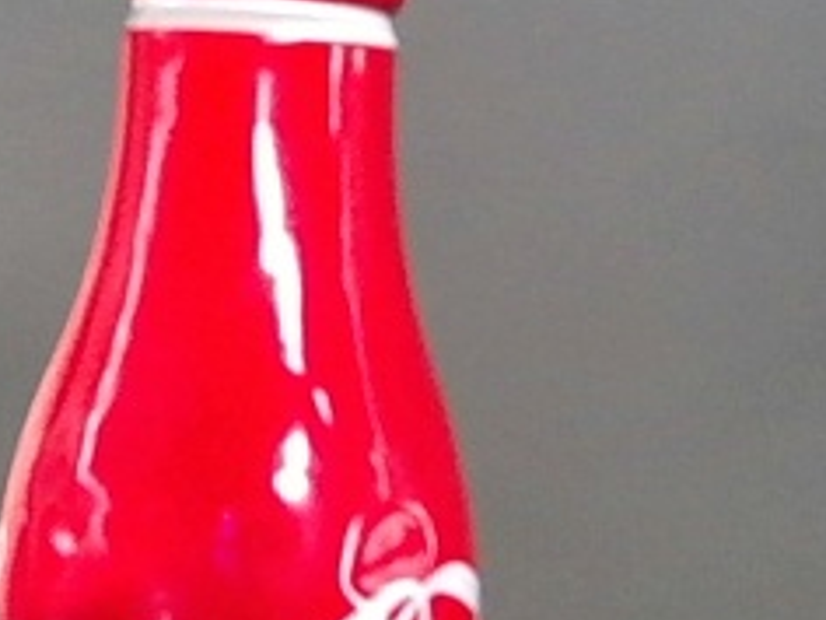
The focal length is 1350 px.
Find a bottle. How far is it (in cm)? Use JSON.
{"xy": [253, 502], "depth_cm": 11.2}
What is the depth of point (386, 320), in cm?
12.0
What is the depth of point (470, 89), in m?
0.503
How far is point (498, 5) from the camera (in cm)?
49.6
